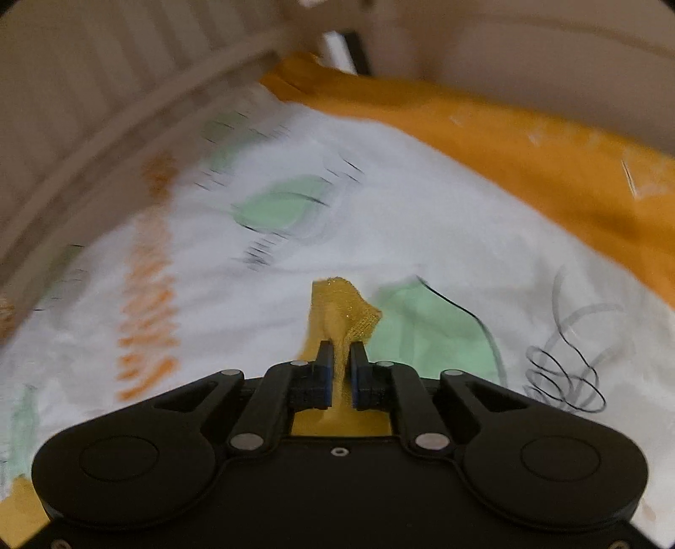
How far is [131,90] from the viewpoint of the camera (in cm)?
64.2

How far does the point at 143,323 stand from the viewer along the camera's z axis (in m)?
0.29

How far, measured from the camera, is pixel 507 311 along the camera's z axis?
0.552ft

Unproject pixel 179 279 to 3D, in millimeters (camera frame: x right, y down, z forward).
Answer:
(-175, 3, 310)

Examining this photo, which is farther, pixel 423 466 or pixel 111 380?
pixel 111 380

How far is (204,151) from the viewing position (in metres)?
0.56

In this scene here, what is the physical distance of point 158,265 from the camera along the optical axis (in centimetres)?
35.1

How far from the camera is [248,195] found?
357 millimetres

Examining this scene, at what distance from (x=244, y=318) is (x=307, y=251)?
75mm

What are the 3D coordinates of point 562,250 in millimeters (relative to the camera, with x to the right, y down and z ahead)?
(141, -16, 165)

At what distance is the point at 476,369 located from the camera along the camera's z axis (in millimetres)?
157

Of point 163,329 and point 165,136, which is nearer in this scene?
point 163,329

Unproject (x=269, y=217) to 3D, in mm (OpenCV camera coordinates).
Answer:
(-73, -60, 312)

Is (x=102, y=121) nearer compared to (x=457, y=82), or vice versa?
(x=457, y=82)

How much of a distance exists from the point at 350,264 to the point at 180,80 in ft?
2.76

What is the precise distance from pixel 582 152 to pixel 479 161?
8.7 cm

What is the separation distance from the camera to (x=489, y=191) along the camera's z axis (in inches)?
8.53

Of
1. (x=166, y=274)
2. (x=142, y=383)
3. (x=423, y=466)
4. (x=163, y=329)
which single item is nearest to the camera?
(x=423, y=466)

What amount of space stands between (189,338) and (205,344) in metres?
0.03

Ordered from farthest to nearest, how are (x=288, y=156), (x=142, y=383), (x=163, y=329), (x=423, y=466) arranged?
(x=288, y=156)
(x=163, y=329)
(x=142, y=383)
(x=423, y=466)

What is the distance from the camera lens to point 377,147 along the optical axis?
0.30 metres

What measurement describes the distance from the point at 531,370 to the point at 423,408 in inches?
4.42

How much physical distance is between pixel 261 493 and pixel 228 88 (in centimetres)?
97.9
